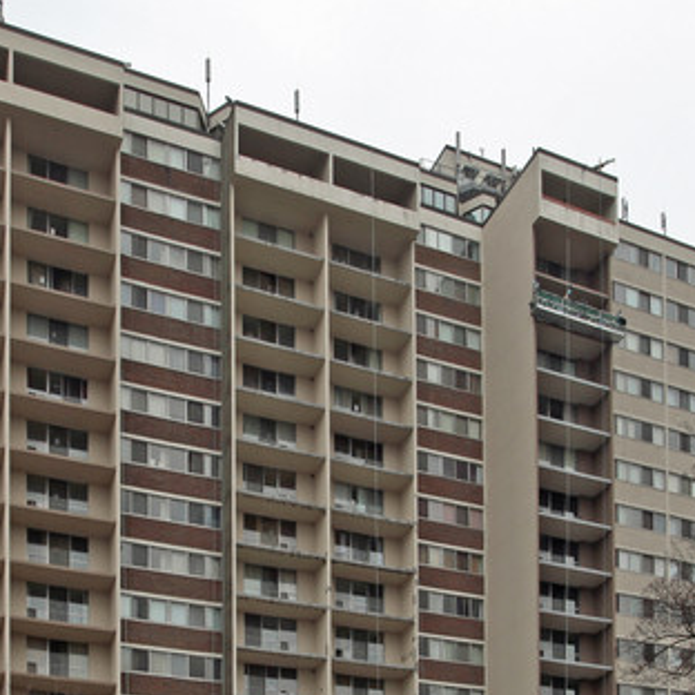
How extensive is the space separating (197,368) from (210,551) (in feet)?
28.9

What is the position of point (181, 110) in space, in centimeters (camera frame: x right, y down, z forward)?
(-824, -1163, 7461)

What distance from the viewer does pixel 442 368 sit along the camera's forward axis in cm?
7863

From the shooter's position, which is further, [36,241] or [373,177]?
[373,177]

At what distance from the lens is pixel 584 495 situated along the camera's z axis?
79477 mm

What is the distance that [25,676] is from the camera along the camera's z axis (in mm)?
61106

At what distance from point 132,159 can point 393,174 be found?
15.0m

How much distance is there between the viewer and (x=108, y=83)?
7026 cm

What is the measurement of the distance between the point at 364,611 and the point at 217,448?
37.1 feet

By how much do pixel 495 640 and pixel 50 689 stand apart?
24670 millimetres

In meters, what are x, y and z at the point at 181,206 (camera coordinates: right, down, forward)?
(-8.03, -6.76, 72.26)

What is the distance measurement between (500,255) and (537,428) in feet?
34.8

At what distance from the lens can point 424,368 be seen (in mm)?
77893

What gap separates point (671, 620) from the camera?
97.4ft

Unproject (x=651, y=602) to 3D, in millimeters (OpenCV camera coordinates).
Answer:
(6535, 5473, 31605)

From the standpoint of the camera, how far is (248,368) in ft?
242

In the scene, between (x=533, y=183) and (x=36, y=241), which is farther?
(x=533, y=183)

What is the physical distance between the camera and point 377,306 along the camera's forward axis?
78495 millimetres

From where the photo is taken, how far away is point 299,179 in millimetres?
75099

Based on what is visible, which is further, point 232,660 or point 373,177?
point 373,177

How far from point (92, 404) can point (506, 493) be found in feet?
75.1
